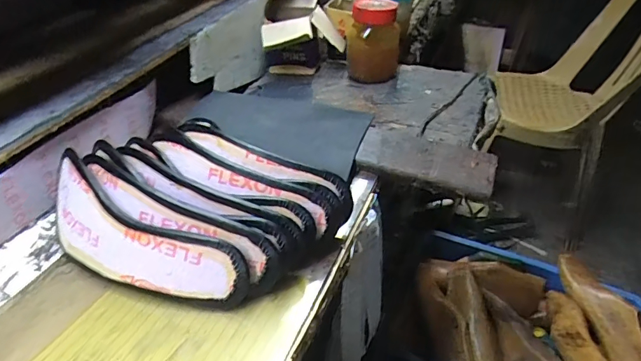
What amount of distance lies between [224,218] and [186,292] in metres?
0.066

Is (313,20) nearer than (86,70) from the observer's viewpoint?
No

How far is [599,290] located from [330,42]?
76.7 cm

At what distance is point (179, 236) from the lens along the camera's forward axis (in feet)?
1.134

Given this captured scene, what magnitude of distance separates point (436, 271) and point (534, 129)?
0.517m

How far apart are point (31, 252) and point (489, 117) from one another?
599 mm

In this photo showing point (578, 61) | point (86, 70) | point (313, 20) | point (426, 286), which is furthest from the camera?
point (578, 61)

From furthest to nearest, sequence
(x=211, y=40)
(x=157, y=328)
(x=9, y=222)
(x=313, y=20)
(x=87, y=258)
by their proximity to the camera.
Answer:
(x=313, y=20) > (x=211, y=40) > (x=9, y=222) > (x=87, y=258) > (x=157, y=328)

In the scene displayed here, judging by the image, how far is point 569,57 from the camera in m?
1.442

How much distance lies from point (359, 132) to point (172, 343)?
337mm

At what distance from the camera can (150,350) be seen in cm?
33.3

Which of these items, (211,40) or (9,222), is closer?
(9,222)

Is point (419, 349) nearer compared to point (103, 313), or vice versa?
point (103, 313)

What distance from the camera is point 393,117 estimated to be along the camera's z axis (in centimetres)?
64.5

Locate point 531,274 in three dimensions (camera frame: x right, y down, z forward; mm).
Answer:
(493, 221, 1037)

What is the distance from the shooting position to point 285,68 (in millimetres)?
747

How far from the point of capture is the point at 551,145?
1252mm

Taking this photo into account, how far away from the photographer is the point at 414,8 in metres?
0.990

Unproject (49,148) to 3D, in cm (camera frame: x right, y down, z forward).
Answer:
(-26.9, -3.2, 44.2)

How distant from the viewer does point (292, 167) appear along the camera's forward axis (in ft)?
1.360

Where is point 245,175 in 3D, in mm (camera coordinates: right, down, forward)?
(-66, -4, 395)

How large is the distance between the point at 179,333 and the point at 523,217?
5.007ft

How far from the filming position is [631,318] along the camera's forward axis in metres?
0.856
